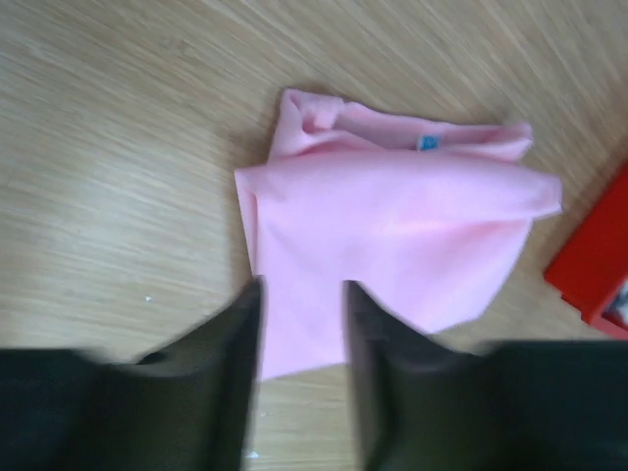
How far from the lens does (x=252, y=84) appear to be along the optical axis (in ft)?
0.745

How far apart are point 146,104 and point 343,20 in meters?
0.127

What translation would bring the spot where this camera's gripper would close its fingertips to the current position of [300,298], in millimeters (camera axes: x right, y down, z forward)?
(-7, 26, 131)

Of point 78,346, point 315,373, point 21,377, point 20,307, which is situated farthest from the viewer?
point 315,373

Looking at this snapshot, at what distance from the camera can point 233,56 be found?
0.215m

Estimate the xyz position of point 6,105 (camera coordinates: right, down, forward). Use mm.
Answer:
(-149, -64, 183)

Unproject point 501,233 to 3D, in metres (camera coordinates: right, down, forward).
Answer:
(0.151, -0.004, 0.309)

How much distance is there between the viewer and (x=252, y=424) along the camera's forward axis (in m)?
0.374

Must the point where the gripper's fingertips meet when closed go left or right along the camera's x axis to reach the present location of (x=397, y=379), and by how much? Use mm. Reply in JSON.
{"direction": "right", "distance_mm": 16}

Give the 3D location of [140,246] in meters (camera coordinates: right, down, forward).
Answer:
(-0.111, 0.006, 0.244)

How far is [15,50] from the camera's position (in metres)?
0.176

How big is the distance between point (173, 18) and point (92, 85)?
5.4 centimetres

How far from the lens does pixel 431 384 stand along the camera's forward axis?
46mm

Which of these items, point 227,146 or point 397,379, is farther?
point 227,146

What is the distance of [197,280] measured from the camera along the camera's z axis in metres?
0.273

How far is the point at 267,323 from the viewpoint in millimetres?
270

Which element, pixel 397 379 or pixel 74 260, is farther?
pixel 74 260

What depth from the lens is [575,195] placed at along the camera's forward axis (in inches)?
16.77

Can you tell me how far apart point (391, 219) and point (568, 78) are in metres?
0.220

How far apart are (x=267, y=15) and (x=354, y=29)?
0.187 feet

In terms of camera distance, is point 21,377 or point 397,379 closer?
point 21,377

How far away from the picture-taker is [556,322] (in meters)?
0.560

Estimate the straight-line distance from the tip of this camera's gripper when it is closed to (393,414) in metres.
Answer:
0.087

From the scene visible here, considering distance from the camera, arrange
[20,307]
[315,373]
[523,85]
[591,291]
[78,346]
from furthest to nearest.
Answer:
[591,291], [315,373], [523,85], [78,346], [20,307]

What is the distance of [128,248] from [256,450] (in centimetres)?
27.3

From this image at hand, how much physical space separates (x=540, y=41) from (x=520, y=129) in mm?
71

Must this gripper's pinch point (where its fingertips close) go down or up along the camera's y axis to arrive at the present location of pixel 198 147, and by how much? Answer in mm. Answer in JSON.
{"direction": "up", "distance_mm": 72}
